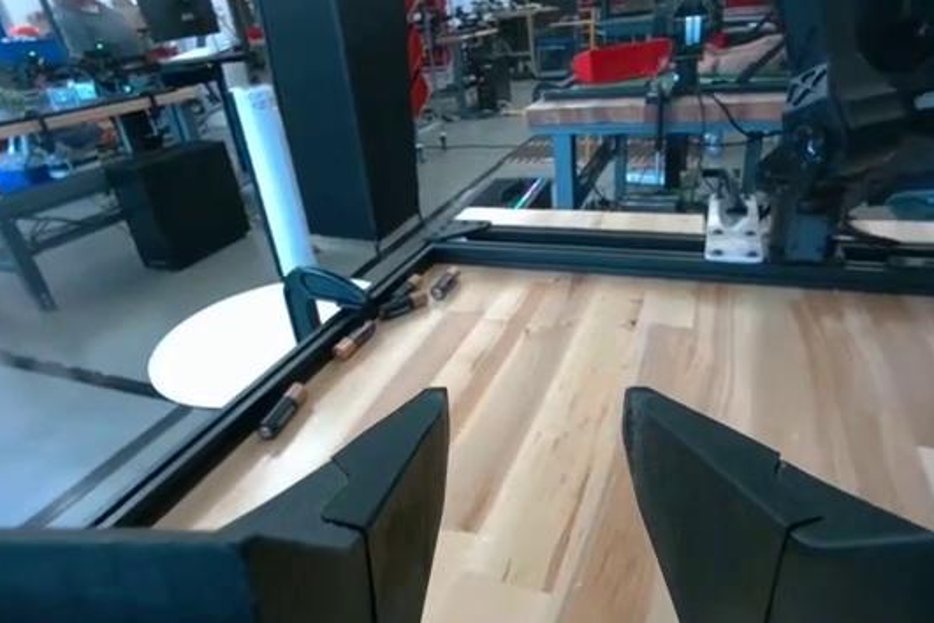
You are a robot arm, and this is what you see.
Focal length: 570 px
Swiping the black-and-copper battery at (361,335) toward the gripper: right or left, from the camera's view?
Right.
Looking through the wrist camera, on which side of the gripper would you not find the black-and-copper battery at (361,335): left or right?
Right.
